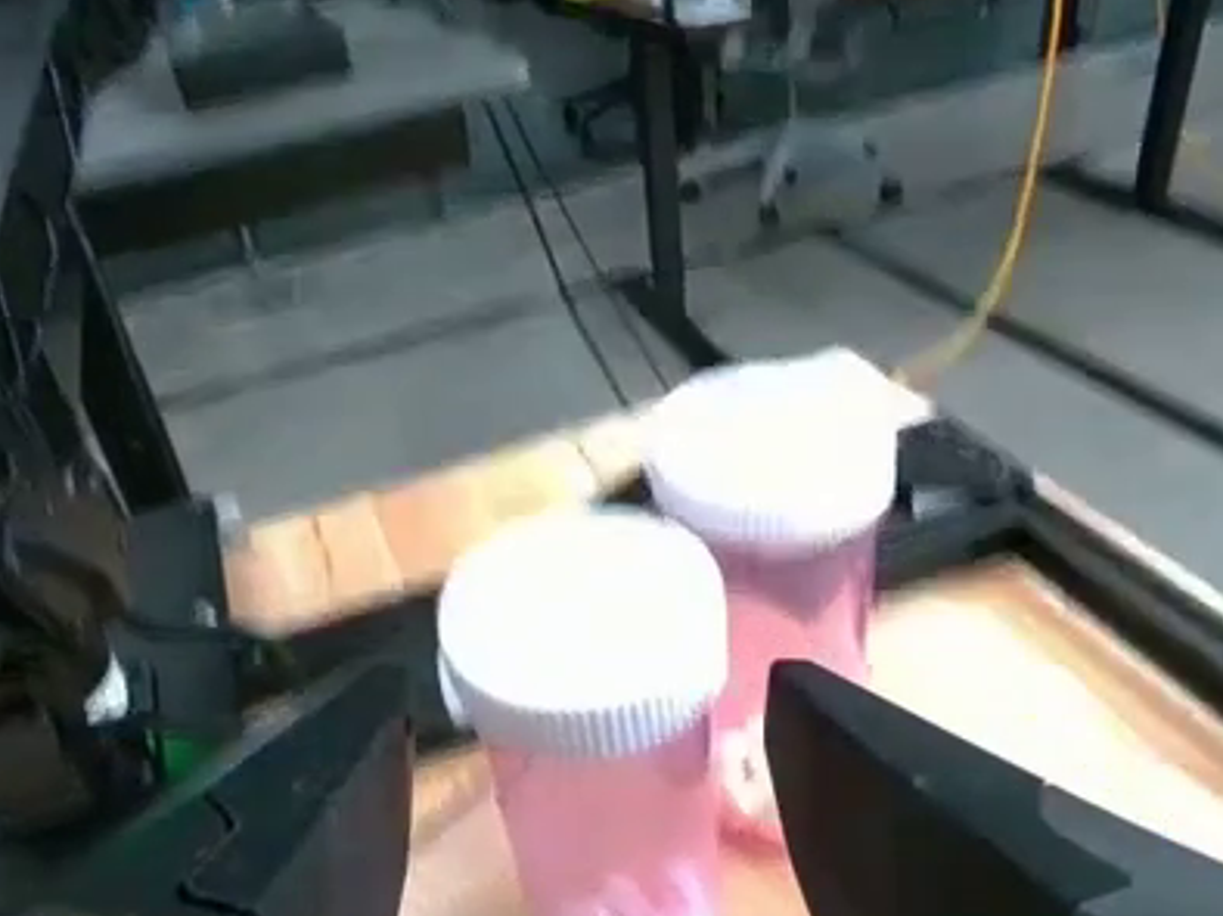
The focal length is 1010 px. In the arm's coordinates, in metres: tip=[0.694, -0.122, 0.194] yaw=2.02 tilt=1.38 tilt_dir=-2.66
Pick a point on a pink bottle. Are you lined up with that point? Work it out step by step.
Pink bottle: at (591, 784)
Spot straight below the gripper: (608, 698)
Offset right in the image ~ -0.002 m
Offset up in the image ~ -0.019 m
Image right, in the arm's axes = (cos(yaw), sin(yaw)) = (cos(2.02), sin(2.02)) = (-0.434, 0.901)
Image up, in the arm's axes = (-sin(yaw), cos(yaw)) = (-0.901, -0.434)
Move = offset right * image right + offset up * image up = -0.002 * (-0.434, 0.901) + (-0.019) * (-0.901, -0.434) = (0.018, 0.006) m
Target = tip + move = (0.694, -0.122) + (0.018, 0.006) = (0.712, -0.116) m
Distance to move = sqrt(0.018**2 + 0.006**2) = 0.019 m
Lined up (within 0.02 m)? 0.019 < 0.02, so yes
